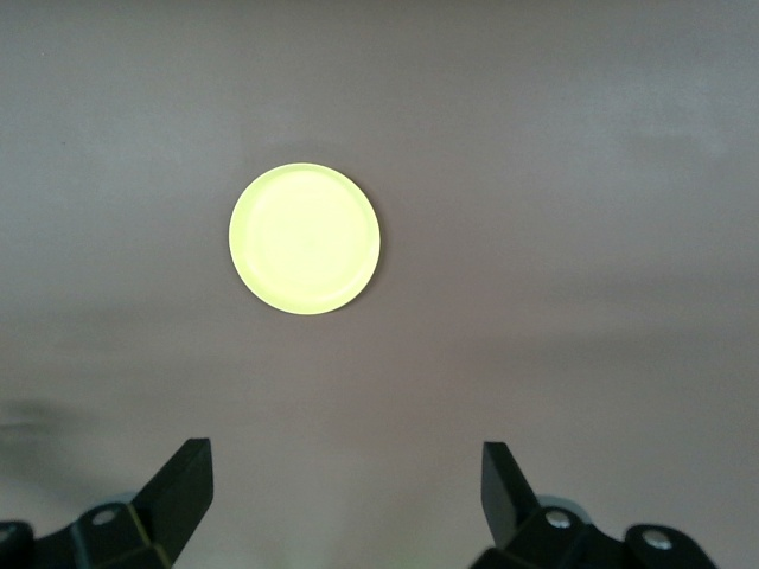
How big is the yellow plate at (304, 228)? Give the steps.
True size ≈ 18.6 cm
Opposite edges: (229, 238), (380, 238)
Size in the image = 380 - 229 = 151 px
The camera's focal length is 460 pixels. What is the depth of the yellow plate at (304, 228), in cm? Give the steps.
Distance = focal length · true size / size in the image = 460 · 18.6 / 151 = 56.7 cm
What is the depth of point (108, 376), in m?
0.621
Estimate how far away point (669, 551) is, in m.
0.092
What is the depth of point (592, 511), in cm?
63.9
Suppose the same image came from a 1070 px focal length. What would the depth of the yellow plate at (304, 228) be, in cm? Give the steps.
Distance = focal length · true size / size in the image = 1070 · 18.6 / 151 = 131.8 cm
